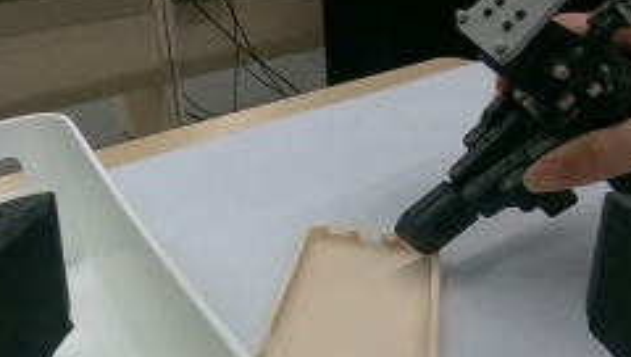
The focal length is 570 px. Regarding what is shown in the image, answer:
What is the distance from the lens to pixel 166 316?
203 mm

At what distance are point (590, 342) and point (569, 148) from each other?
0.330 feet

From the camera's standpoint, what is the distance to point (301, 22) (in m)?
2.02

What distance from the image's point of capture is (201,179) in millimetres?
468

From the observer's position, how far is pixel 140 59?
1750mm

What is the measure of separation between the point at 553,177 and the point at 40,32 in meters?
1.62

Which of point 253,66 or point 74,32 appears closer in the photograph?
point 74,32

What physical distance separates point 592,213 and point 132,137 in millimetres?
2063

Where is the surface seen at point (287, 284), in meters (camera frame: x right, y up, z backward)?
(-0.016, -0.061, -0.325)

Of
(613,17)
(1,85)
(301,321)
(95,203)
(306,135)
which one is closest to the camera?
(613,17)

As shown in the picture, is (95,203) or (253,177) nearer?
(95,203)

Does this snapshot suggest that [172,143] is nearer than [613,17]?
No

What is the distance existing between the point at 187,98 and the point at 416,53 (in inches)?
34.65

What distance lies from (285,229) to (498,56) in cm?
19.5

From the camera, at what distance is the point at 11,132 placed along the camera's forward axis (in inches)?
11.89

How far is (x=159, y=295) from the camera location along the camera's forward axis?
201 mm

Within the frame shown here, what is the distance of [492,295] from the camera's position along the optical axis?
32.9 centimetres

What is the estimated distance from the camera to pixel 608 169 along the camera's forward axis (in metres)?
0.26

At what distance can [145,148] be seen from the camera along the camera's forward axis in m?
0.56

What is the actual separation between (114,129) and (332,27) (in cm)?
120.1

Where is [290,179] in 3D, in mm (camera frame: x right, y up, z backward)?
(-21, -1, -467)

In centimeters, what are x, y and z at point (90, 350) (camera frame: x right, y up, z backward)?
(-11.4, -8.7, -28.1)

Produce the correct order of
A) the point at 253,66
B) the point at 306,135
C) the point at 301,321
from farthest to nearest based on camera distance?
the point at 253,66, the point at 306,135, the point at 301,321
